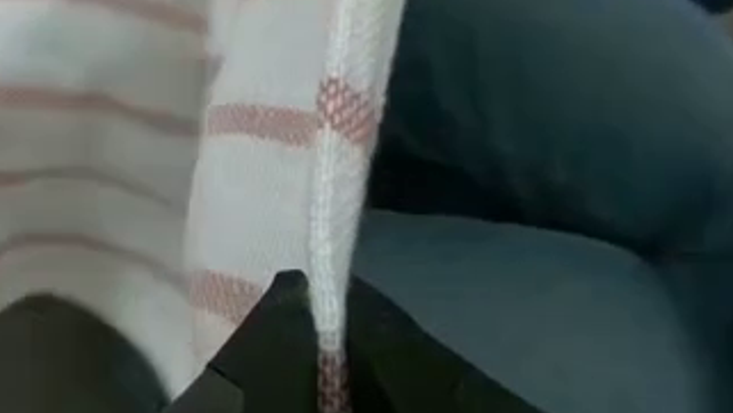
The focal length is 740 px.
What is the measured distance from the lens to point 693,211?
0.46m

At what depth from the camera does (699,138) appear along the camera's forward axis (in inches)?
17.66

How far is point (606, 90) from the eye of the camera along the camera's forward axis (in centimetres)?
44.5

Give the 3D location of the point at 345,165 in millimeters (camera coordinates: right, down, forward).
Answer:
(-3, -5, 97)

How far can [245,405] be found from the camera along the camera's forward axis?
66mm

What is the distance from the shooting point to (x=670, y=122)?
0.45 m

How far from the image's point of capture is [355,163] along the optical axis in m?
0.10

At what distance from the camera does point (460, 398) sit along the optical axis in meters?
0.07

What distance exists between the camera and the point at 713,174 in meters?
0.45

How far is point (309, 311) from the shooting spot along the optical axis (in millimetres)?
92
